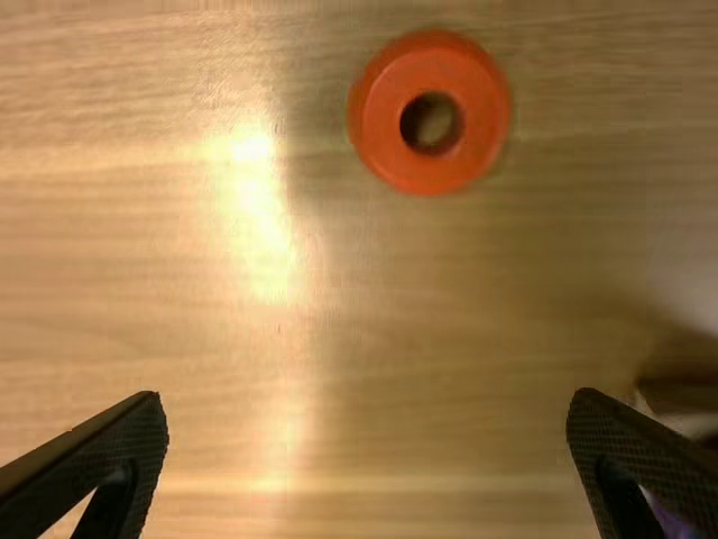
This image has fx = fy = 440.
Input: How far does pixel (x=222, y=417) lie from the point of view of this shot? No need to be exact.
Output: Depth: 0.20 m.
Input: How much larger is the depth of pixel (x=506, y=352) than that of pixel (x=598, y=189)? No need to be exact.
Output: It's 0.03 m deeper.
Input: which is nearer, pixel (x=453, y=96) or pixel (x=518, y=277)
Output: pixel (x=453, y=96)
